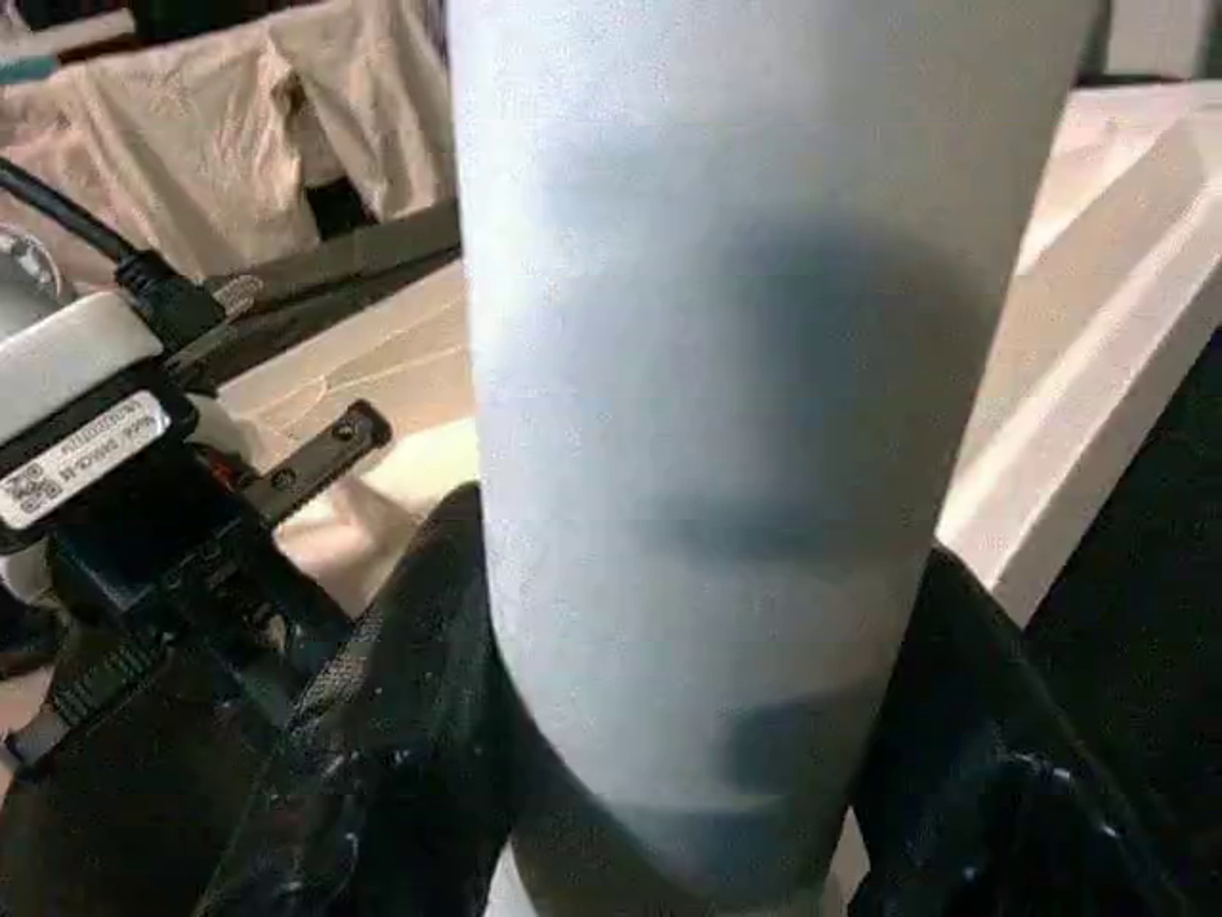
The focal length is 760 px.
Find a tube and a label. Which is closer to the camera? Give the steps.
Tube: pixel (745, 214), depth ~ 4.3 cm
Label: pixel (125, 428), depth ~ 19.1 cm
Depths: 4.3 < 19.1
Closer to the camera: tube
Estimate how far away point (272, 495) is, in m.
0.234
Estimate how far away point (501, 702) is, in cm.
7.2
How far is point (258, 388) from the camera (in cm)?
39.8
